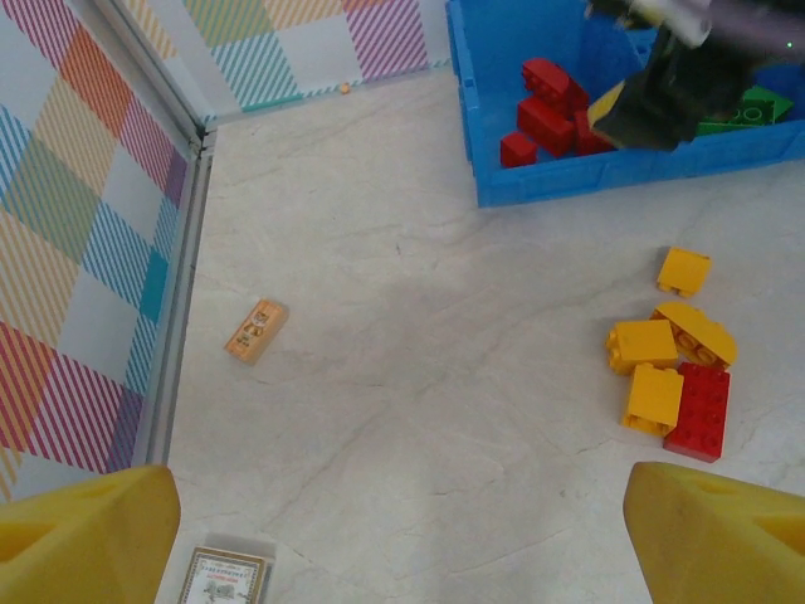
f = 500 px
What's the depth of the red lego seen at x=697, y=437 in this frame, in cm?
33.5 cm
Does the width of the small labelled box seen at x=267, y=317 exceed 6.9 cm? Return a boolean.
false
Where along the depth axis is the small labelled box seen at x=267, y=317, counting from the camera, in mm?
464 mm
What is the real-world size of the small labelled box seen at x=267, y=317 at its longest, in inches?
2.4 in
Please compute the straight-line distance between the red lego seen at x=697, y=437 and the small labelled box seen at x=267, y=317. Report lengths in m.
0.360 m
